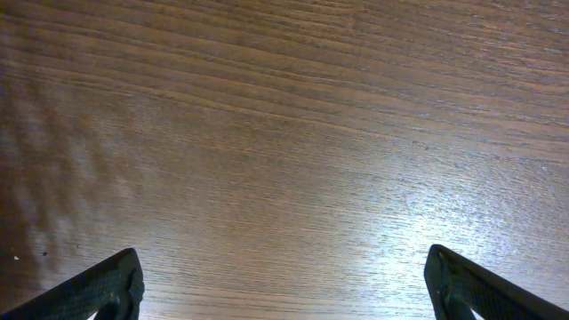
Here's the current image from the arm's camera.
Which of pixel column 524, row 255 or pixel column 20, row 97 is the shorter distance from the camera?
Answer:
Pixel column 20, row 97
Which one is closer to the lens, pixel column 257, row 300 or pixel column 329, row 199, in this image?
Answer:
Pixel column 329, row 199
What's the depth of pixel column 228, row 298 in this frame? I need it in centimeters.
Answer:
22.1cm
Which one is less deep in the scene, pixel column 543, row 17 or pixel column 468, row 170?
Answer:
Pixel column 543, row 17
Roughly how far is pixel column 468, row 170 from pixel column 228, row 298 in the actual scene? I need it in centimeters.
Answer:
19.0cm
